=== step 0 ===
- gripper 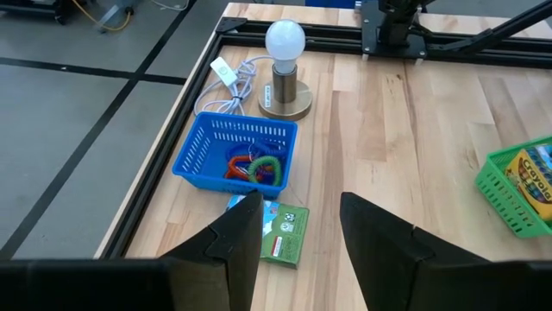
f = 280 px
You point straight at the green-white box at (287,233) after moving 0.000 m left and 0.149 m down.
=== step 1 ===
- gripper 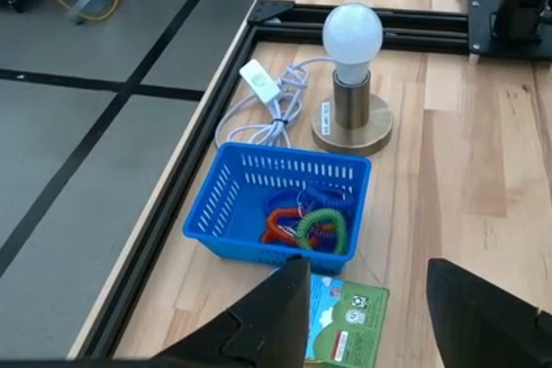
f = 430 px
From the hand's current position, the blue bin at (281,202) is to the left.
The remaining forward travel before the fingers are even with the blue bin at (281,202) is 0.328 m.
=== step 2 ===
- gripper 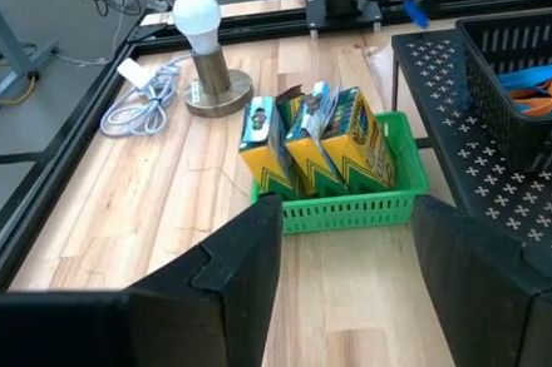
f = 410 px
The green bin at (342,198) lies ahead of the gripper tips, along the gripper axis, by 0.219 m.
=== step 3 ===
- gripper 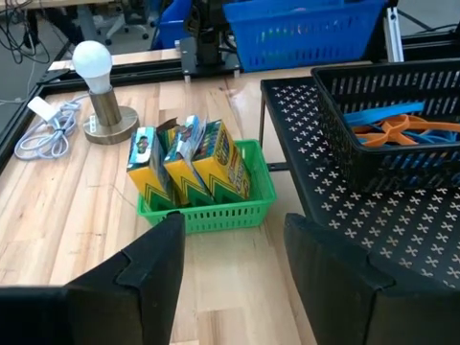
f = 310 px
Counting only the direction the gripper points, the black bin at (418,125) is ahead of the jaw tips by 0.195 m.
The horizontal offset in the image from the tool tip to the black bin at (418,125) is 0.188 m right.
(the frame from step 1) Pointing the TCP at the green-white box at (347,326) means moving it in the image down.
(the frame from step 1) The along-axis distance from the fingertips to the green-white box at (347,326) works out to 0.194 m.
